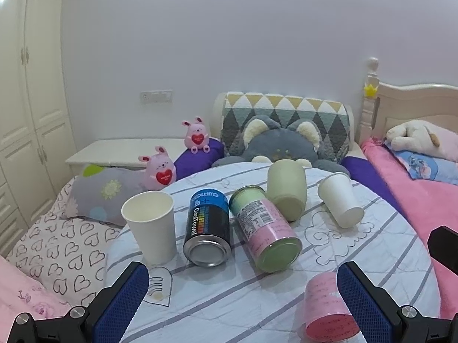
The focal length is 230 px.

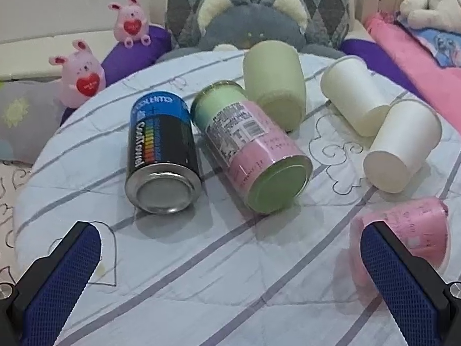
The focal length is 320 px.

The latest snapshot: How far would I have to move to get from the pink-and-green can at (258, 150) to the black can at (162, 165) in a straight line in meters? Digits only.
0.078
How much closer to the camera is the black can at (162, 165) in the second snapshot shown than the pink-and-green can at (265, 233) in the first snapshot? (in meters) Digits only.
0.046
